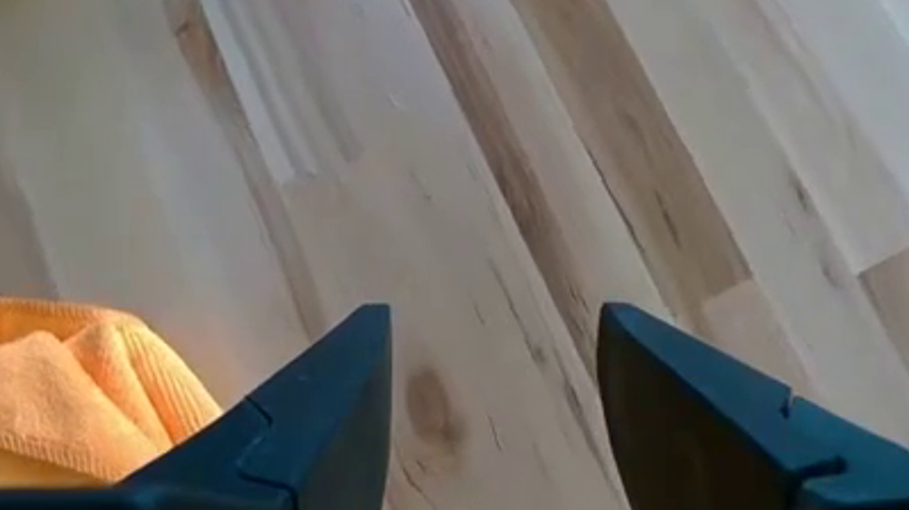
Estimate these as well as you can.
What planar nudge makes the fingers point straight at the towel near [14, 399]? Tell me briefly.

Just 0.150 m left and 0.088 m down.

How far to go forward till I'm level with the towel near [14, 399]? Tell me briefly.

Roughly 0.109 m ahead of the tips.

